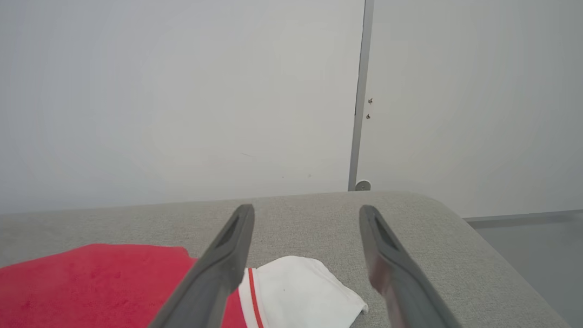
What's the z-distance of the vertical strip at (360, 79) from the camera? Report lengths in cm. roughly 56.9 cm
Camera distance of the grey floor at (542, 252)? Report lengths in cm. roughly 82.0 cm
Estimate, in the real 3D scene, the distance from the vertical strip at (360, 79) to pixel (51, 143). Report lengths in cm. roughly 65.4 cm
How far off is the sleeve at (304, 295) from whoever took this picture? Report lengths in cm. roughly 25.9 cm
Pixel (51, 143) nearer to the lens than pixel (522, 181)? yes
